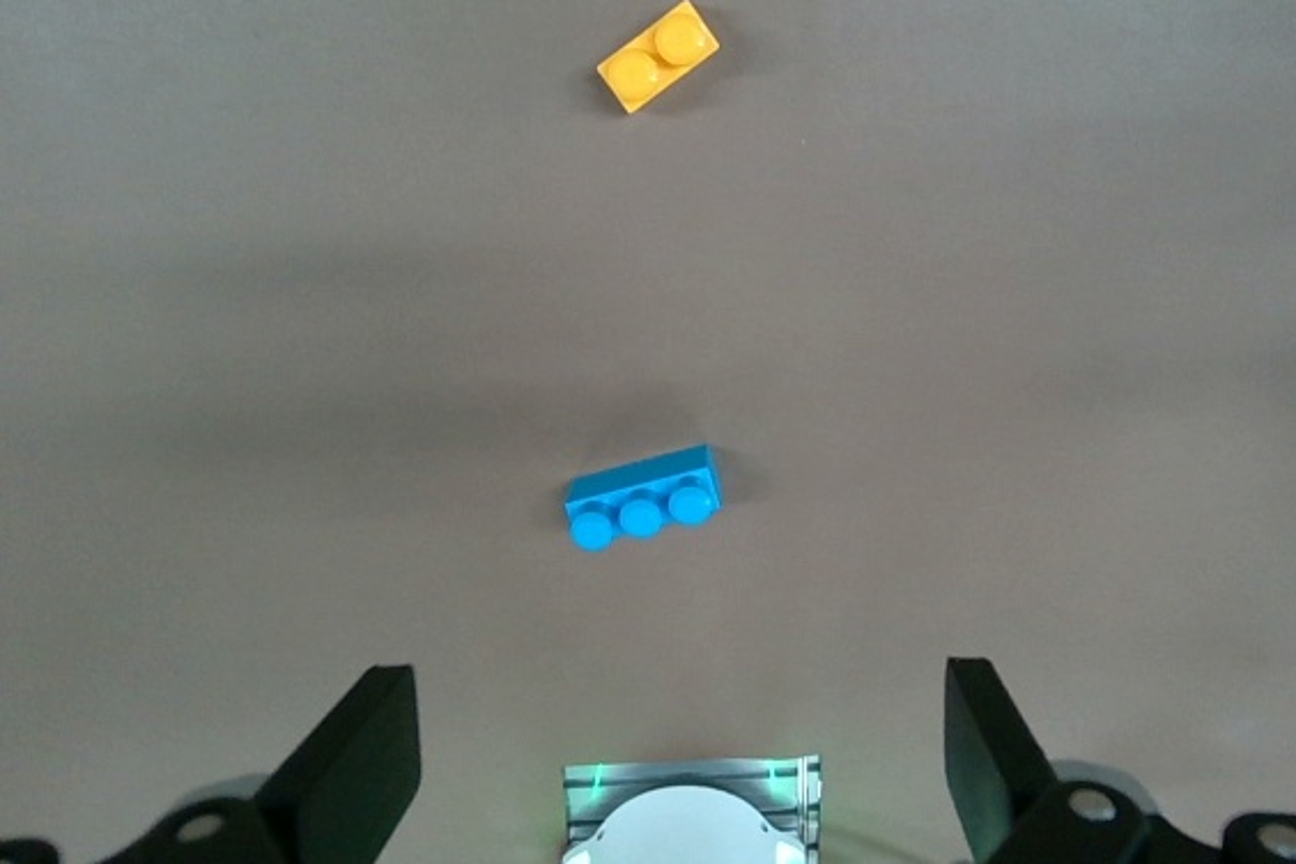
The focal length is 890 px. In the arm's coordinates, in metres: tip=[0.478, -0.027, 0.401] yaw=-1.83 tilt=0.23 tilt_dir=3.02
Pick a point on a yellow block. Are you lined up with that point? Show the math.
Yellow block: at (676, 42)
Going straight down, the gripper lands at: (701, 236)
Gap right in the image ≈ -0.009 m
Gap up in the image ≈ 0.115 m
Image right, in the arm's axes = (cos(yaw), sin(yaw)) = (cos(-1.83), sin(-1.83)) = (-0.256, -0.967)
Image up, in the arm's axes = (-sin(yaw), cos(yaw)) = (0.967, -0.256)
Move = gap right · image right + gap up · image up = -0.009 · (-0.256, -0.967) + 0.115 · (0.967, -0.256) = (0.114, -0.021) m
New position = tip + move = (0.478, -0.027) + (0.114, -0.021) = (0.592, -0.048) m
Distance to move = √(0.114² + (-0.021)²) = 0.116 m
Lined up (within 0.02 m)? 0.116 ≥ 0.02, so no
